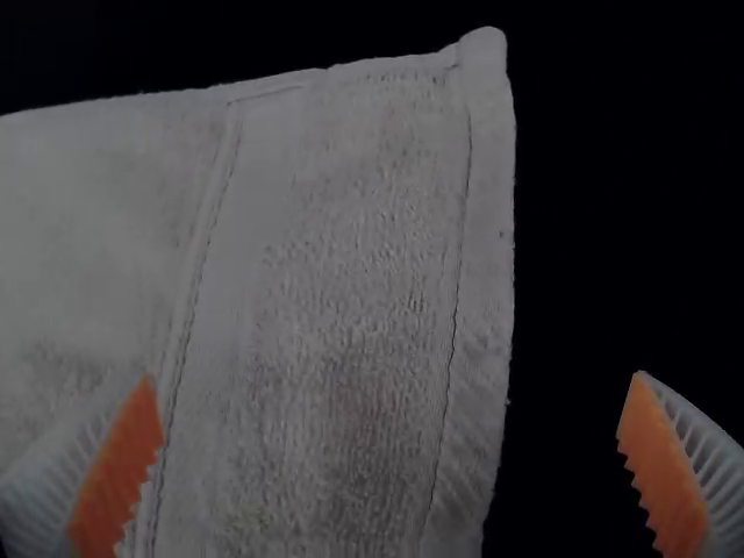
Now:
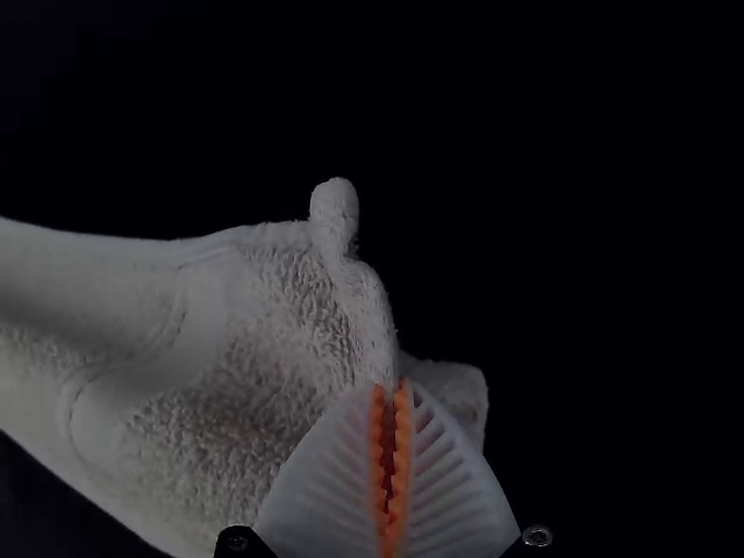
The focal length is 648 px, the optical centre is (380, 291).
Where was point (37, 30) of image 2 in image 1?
out of view
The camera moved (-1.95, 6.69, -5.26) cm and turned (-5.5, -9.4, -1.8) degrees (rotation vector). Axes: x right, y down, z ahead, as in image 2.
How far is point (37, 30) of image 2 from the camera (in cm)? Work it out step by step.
Same point in image 1: out of view, so can't triangulate
Depth by eye ~ 38.5 cm
